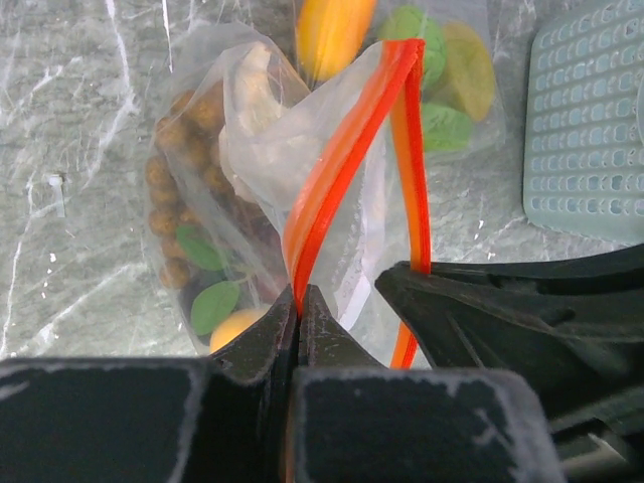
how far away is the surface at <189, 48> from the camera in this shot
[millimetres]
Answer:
Depth: 323 millimetres.
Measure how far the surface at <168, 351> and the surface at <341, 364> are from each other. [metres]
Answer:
About 0.312 metres, straight-line.
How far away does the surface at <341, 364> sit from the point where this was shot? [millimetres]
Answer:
Close to 76 millimetres.
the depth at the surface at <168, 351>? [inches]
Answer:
Somewhere near 13.7 inches.
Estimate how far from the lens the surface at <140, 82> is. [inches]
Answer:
12.3 inches, roughly.
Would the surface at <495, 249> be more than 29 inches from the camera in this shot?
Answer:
No.
